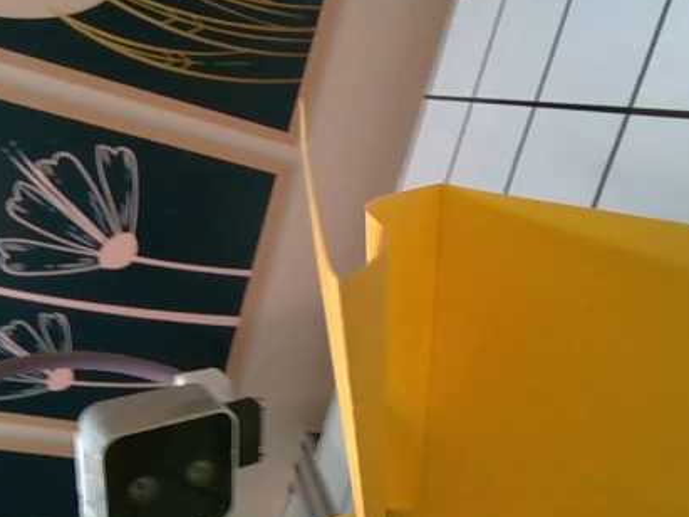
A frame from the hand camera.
Input: distance camera the spot at column 381, row 93
Tell me briefly.
Output: Close to 0.675m.
Input: Verify: the spot at column 383, row 101 has smaller depth from the camera than the spot at column 503, row 158. (Y/N)
Output: N
Input: At what distance from the camera does the spot at column 165, row 32 appear? Tell me briefly.
Output: Looks like 0.625m.
Input: Compute the depth of the spot at column 309, row 29 in camera coordinates. Tell me briefly.
Output: Approximately 0.651m.
Input: Tell me the distance from the viewpoint to the spot at column 230, row 54. Tell me briefly.
Output: Roughly 0.641m.
Input: Can you measure the spot at column 383, row 101 to the spot at column 36, row 247? Tell me briefly.
Output: About 0.365m apart.
Input: Find the distance between the spot at column 36, row 247 and the camera. Tell me briefly.
Output: Around 0.639m.
